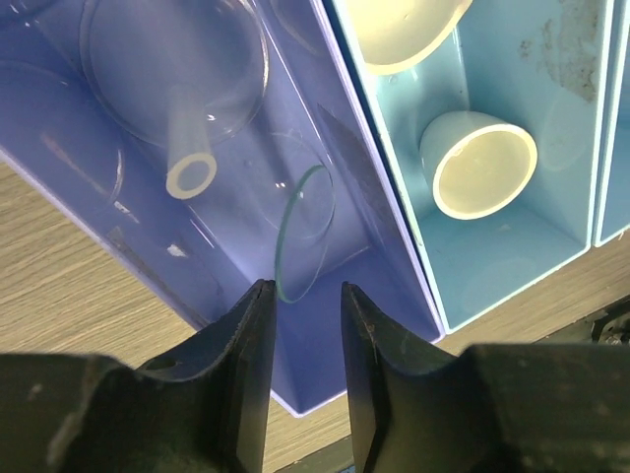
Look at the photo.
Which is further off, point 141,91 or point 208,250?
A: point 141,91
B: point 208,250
B
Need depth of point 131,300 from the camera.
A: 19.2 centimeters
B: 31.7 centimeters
A
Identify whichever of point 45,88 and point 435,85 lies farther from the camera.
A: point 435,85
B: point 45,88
A
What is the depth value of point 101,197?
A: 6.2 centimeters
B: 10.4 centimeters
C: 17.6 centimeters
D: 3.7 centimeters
B
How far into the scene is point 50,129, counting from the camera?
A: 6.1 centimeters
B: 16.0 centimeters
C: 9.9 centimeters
C
